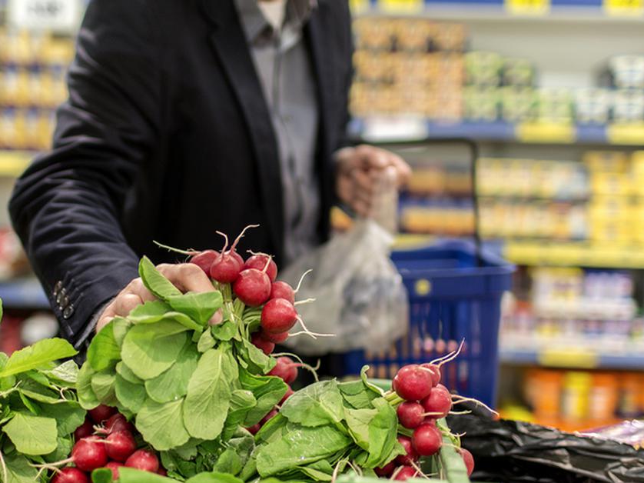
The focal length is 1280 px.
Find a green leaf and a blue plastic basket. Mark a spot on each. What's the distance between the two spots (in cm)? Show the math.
Green leaf: pixel (210, 394), depth: about 116.3 cm
Blue plastic basket: pixel (448, 315), depth: about 194.9 cm
Gap in the image plane: about 32.3 cm
Depth gap = 194.9 - 116.3 = 78.6 cm
Total distance = sqrt(gap in the image plane^2 + depth gap^2) = sqrt(32.3^2 + 78.6^2) = 85.0 cm
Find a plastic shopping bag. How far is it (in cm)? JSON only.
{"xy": [350, 293], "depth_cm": 190.9}
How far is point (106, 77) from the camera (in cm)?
162.6
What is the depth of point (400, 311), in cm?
189.2
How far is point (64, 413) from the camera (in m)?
1.237
